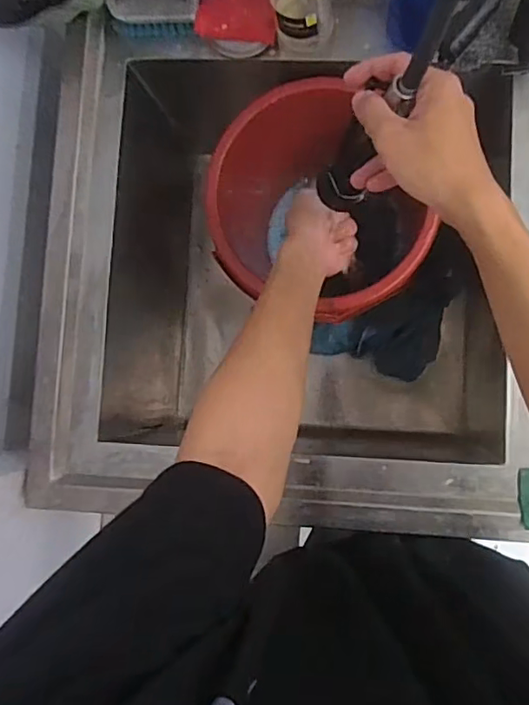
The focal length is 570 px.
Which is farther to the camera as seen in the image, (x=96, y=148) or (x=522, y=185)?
(x=96, y=148)

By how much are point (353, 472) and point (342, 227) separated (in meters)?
0.29

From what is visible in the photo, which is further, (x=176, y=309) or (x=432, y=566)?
(x=176, y=309)

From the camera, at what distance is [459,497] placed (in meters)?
0.66

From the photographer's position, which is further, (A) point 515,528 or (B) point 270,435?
(A) point 515,528

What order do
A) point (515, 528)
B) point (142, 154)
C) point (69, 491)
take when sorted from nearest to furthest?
point (515, 528), point (69, 491), point (142, 154)

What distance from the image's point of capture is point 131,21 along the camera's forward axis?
0.73 meters

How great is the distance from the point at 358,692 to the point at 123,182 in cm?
64.5

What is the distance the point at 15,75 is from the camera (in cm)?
80.8

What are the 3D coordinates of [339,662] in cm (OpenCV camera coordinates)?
(4.8, 19.4, 35.9)

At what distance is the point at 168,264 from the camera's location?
0.96 metres

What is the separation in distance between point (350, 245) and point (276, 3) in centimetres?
30.7

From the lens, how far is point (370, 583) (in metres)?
0.50

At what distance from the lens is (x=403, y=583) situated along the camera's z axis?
50.4cm

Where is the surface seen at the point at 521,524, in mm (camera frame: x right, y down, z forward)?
(298, 199, 636)

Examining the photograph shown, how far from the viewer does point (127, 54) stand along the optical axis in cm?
75.5

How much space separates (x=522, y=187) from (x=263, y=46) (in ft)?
1.20

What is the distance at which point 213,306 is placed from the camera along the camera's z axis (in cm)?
107.3

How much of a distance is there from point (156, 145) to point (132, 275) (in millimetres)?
213

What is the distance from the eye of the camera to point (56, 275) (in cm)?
75.1

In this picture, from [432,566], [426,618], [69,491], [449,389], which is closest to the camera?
[426,618]

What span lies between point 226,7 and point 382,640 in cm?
72.0

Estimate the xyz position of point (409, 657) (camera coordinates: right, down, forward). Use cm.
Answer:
(9.5, 19.9, 36.9)
